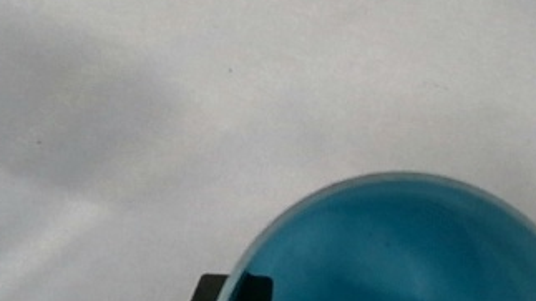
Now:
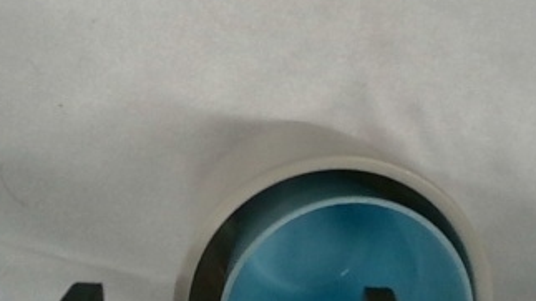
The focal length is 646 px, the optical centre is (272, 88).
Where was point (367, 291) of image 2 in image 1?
on the gripper
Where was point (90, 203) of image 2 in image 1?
out of view
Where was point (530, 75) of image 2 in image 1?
out of view
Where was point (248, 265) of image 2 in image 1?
out of view
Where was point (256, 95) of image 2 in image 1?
out of view
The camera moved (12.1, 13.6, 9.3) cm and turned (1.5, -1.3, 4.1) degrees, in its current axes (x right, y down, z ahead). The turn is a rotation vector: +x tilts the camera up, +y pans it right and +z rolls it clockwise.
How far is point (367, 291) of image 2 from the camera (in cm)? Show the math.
Match in image 1: it moves with the camera, so can't triangulate
Estimated depth ≈ 15.0 cm
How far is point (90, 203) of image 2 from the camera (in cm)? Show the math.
Match in image 1: out of view, so can't triangulate
Estimated depth ≈ 26.1 cm
